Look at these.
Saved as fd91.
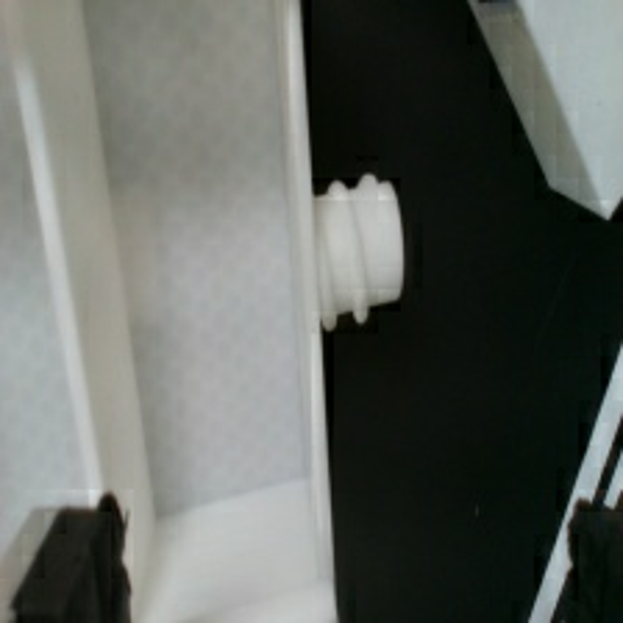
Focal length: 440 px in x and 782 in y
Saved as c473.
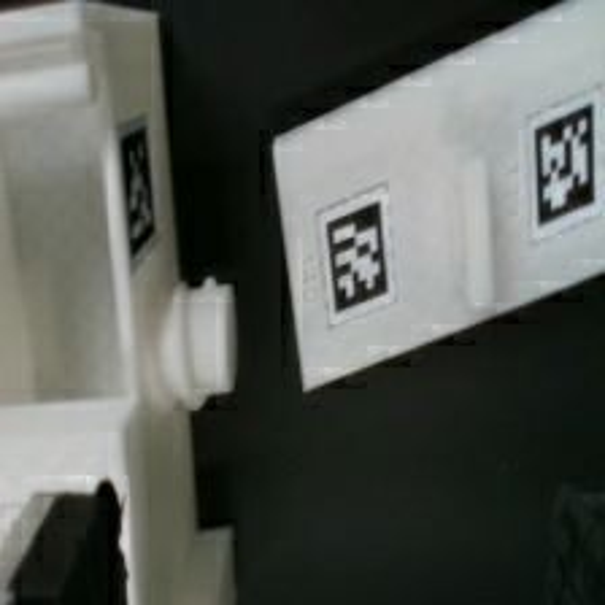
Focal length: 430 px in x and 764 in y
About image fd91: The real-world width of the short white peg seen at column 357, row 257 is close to 2.4 cm.
